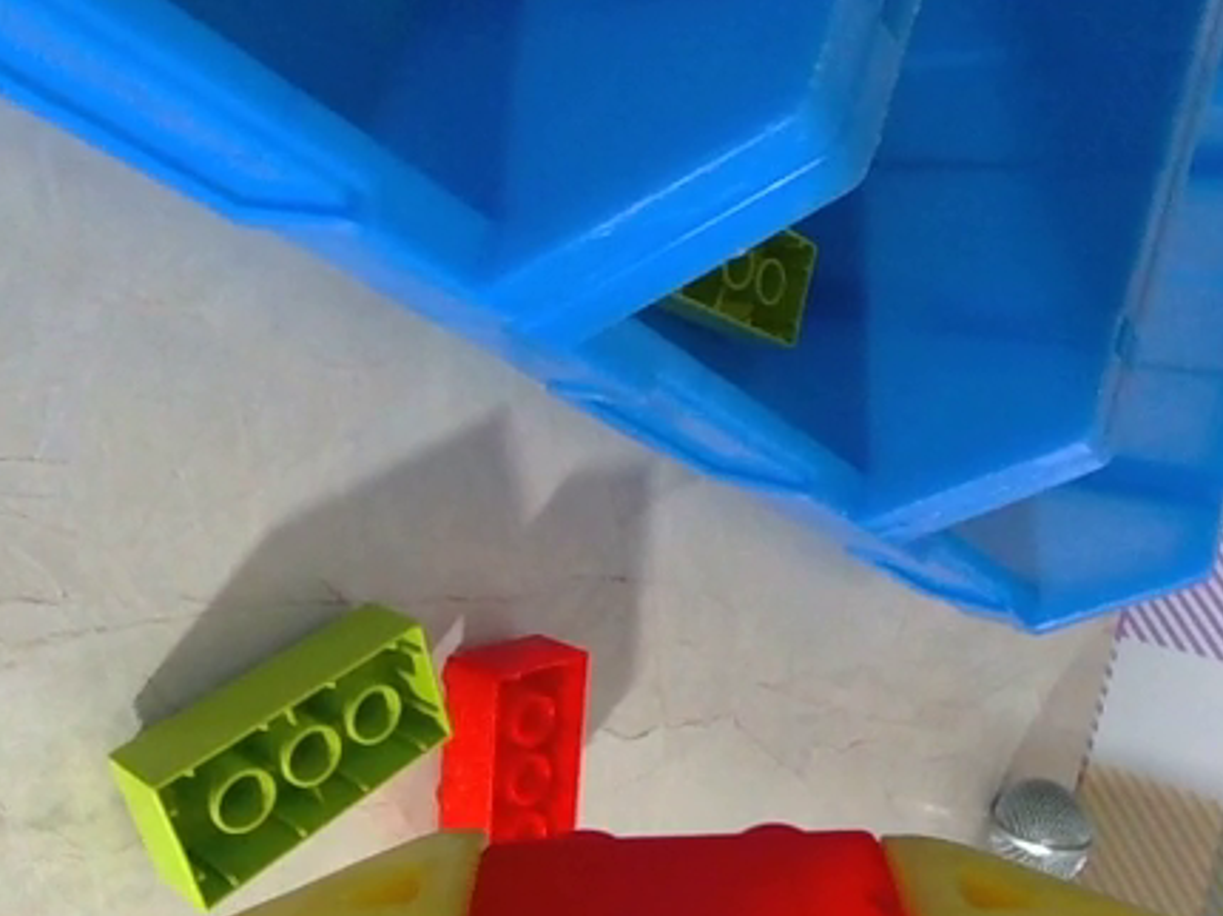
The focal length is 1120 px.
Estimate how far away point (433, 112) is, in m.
0.225
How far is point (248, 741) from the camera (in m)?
0.227
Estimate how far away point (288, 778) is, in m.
0.226
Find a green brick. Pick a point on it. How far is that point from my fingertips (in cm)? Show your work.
Where the fingertips would meet: at (686, 901), depth ≈ 9.3 cm
Green brick: at (254, 766), depth ≈ 22.1 cm
Ahead = object depth − fingertip depth = 22.1 − 9.3 = 12.8 cm
Right of the fingertips ≈ -8.5 cm
Down from the fingertips ≈ 2.2 cm
Distance = √(ahead² + right² + down²) = √(12.8² + (-8.5)² + 2.2²) = 15.5 cm
